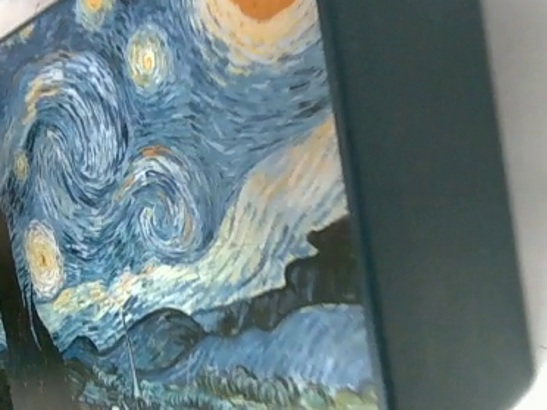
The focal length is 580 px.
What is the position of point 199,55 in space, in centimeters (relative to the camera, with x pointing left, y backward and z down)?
(1.5, -11.7, -3.0)

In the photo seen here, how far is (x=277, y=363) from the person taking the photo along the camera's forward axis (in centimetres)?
11.2

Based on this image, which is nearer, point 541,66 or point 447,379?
point 447,379

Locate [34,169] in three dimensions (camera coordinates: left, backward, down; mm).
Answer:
(69, -168, -10)

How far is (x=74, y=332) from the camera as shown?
164 mm

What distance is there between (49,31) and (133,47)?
0.126 feet

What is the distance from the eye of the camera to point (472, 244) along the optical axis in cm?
12.8

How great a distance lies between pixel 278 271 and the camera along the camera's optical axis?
109 mm

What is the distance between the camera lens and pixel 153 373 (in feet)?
0.46

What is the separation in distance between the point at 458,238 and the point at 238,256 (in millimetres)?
47

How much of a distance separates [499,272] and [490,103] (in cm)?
4.4

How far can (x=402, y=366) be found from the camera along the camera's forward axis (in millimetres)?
99

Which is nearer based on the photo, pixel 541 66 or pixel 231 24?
pixel 231 24

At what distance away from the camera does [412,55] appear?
0.372 ft

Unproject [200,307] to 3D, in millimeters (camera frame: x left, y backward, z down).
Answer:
(16, -126, 22)

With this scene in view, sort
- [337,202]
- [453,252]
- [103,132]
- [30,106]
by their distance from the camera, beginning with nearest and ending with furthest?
[337,202]
[453,252]
[103,132]
[30,106]

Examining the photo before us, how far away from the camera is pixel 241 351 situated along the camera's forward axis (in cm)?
11.9

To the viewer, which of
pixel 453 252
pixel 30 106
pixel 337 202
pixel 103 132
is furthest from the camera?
pixel 30 106

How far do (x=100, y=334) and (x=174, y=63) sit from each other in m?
0.08

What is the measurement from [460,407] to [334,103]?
0.218 ft

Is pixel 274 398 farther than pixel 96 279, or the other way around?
pixel 96 279

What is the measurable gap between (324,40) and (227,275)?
5.1 centimetres

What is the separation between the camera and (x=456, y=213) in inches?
4.83
